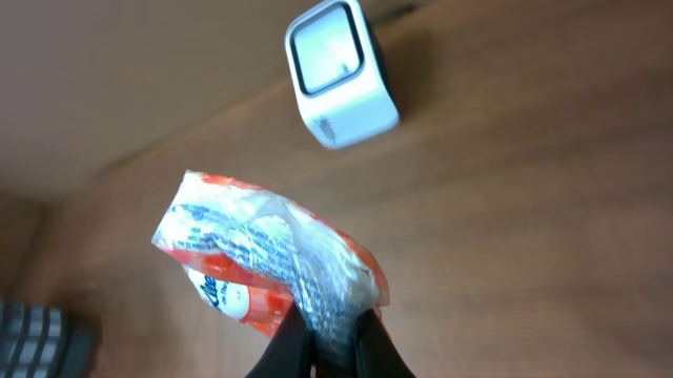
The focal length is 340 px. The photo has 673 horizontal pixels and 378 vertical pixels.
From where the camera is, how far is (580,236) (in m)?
0.231

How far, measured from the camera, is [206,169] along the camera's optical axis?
0.501 metres

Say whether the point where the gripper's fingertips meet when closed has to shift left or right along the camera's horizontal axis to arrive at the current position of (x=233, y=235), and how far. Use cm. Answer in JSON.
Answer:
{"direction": "left", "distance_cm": 2.5}

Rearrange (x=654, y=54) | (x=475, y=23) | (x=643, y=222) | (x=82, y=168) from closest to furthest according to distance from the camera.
1. (x=643, y=222)
2. (x=654, y=54)
3. (x=475, y=23)
4. (x=82, y=168)

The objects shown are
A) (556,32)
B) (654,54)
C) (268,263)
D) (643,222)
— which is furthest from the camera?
(556,32)

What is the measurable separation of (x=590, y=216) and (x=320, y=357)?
0.240m

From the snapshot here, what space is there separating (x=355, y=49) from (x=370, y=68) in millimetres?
26

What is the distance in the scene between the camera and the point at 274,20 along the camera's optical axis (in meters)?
0.409

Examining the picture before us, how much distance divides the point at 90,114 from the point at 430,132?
0.543 m

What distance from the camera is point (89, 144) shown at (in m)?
0.620

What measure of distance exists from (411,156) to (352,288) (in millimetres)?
262

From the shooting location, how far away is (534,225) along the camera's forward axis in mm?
248

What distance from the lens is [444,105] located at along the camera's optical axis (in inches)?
12.91

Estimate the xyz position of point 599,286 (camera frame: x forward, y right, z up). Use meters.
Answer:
(0.215, 0.170, -0.063)

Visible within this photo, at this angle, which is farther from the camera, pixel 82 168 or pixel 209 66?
pixel 82 168

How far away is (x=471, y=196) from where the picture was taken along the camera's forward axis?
28.1 cm

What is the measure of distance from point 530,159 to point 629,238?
0.272 ft

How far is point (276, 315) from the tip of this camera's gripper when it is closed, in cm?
1.8

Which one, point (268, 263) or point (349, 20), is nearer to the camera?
point (268, 263)

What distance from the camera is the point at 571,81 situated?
273 mm

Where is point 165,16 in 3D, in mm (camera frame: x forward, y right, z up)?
(400, -199, 204)

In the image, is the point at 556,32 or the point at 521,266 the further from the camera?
the point at 556,32

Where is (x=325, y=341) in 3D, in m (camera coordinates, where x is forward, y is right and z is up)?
(0.074, -0.002, -0.033)

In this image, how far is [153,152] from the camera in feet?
2.011

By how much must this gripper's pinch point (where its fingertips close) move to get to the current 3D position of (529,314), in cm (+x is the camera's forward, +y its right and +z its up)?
(13.4, 13.3, -5.1)

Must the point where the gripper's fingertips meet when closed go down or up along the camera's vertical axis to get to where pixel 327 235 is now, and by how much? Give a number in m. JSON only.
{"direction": "up", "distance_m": 0.023}

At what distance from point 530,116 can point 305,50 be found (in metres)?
0.218
